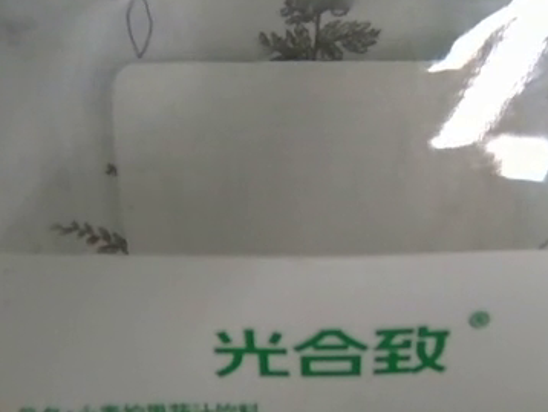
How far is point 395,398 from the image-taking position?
1.98 inches

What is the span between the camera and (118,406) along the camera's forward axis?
0.169 ft

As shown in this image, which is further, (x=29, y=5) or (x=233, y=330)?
(x=29, y=5)

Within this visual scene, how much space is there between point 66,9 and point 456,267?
0.06 metres

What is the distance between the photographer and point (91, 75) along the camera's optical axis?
0.09 metres

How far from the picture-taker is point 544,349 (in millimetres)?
49

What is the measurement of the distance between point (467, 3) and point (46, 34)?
2.23 inches

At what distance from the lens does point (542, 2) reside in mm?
81

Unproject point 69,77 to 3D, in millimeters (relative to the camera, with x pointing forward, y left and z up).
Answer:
(85, 28, 17)

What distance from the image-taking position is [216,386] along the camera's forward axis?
0.166ft

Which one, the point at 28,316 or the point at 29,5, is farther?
the point at 29,5

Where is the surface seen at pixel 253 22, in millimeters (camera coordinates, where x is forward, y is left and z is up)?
(82, 3, 25)

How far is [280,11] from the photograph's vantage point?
82 mm

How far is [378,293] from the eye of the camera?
4.8 cm

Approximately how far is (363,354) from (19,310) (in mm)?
28

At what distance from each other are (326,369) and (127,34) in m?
0.06

